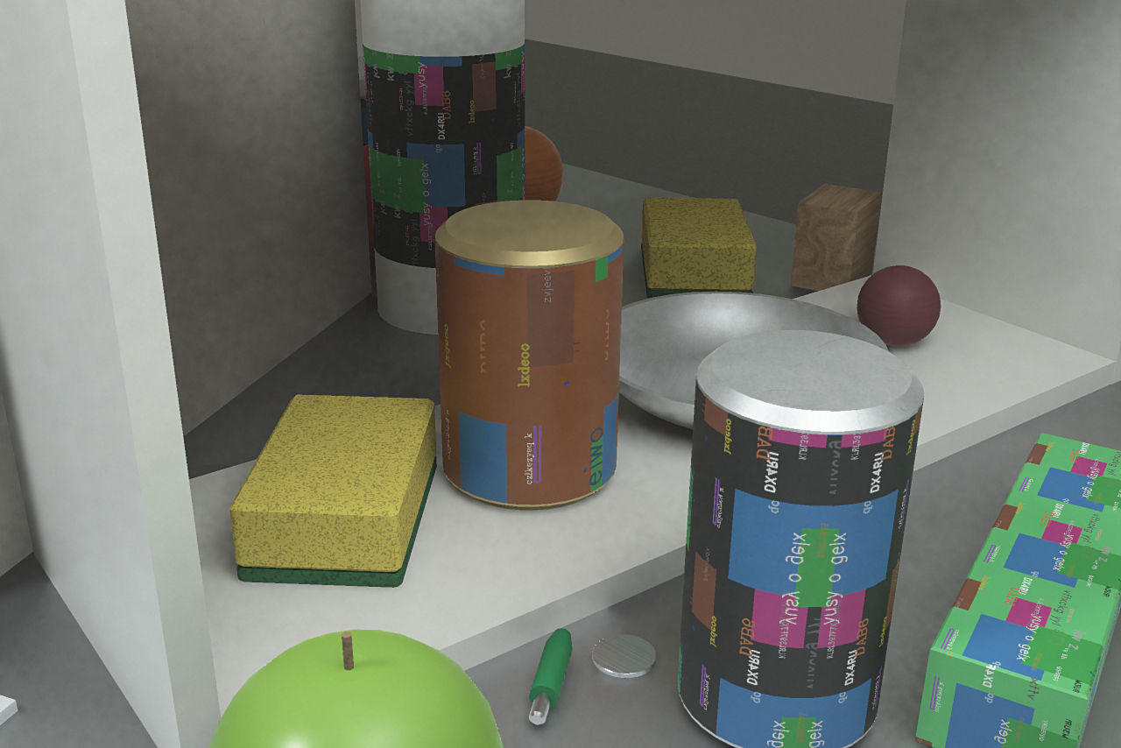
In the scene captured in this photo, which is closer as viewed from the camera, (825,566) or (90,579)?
(825,566)

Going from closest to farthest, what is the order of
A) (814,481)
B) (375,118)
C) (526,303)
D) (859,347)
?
(814,481), (859,347), (526,303), (375,118)

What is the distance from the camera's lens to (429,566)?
1.505 feet

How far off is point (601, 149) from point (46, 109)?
14.431 ft

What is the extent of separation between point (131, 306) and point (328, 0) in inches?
15.49

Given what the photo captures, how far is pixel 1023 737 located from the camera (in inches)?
14.64

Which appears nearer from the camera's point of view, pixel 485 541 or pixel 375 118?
pixel 485 541

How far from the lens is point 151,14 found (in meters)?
0.514

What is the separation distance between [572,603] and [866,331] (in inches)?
9.04

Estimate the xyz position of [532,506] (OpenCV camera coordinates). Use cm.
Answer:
(-1.1, 5.3, 49.1)

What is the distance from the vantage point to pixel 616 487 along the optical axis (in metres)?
0.514

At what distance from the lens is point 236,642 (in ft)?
1.364

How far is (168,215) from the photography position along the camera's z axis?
544mm

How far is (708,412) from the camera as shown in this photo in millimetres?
353

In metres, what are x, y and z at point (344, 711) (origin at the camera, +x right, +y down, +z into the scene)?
(-0.052, 0.082, 0.298)

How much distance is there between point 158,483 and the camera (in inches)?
12.90

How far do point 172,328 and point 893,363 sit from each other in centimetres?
33.8
